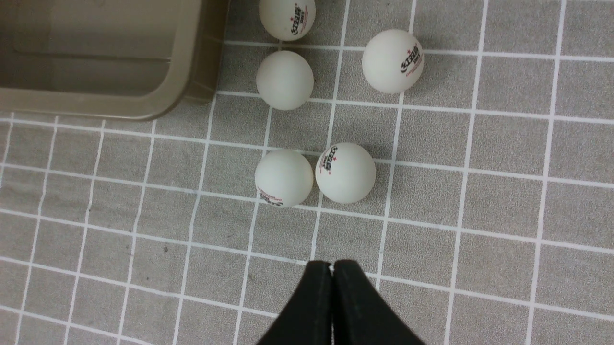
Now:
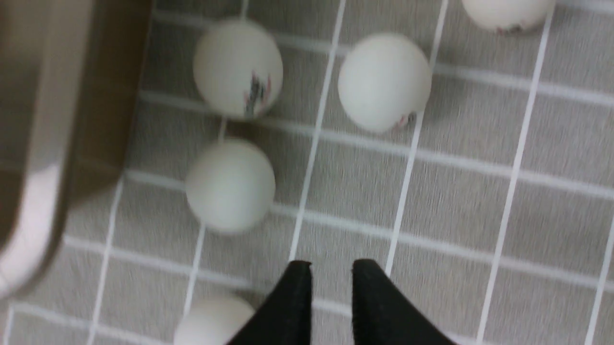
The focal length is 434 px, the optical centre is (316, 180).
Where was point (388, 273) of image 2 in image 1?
[393, 132]
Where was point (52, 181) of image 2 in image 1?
[193, 46]
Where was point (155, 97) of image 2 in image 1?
[235, 41]
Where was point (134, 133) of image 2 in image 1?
[222, 65]
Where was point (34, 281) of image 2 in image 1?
[184, 100]
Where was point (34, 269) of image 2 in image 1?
[184, 93]
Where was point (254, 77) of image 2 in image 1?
[296, 8]
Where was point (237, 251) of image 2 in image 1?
[291, 132]
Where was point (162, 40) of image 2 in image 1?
[238, 5]
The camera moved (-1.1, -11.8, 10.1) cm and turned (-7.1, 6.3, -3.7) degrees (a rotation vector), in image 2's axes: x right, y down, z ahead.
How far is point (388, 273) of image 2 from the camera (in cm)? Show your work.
In image 1: (393, 132)
Lens distortion: small
Corrected for the turn = (393, 132) rotated by (7.1, -6.3, 3.7) degrees = (350, 81)
Disparity in y = 81 − 273 = -192 px
Pixels from centre = 81 − 180 = -99 px
Depth = (focal length × move down − pixels from centre × move ahead) / disparity = (434 × (-11.8) − (-99) × 10.1) / (-192) = (-5121.2 − (-999.9)) / (-192) = -4121.3 / (-192) = 21.5 cm
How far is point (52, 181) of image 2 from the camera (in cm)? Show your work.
In image 1: (193, 46)
Lens distortion: small
Corrected for the turn = (193, 46) rotated by (7.1, -6.3, 3.7) degrees = (143, -32)
Disparity in y = -32 − 181 = -213 px
Pixels from centre = -32 − 180 = -212 px
Depth = (focal length × move down − pixels from centre × move ahead) / disparity = (434 × (-11.8) − (-212) × 10.1) / (-213) = (-5121.2 − (-2141.2)) / (-213) = -2980 / (-213) = 14.0 cm
